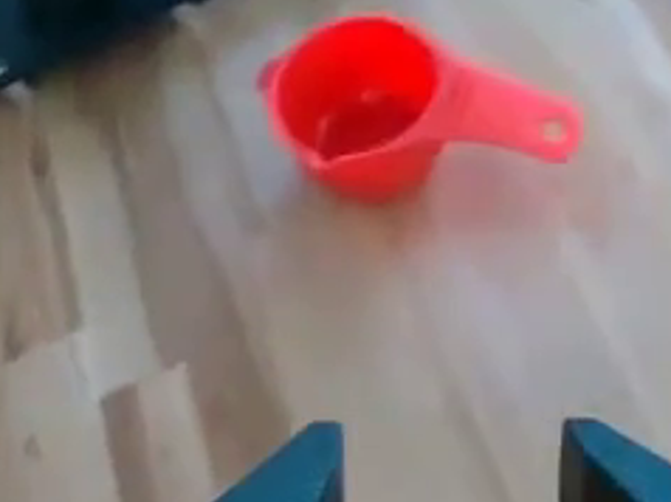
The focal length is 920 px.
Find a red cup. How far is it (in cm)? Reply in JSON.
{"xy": [373, 97], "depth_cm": 44.5}
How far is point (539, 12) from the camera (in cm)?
46.3
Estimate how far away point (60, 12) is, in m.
0.508
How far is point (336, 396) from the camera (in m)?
0.403
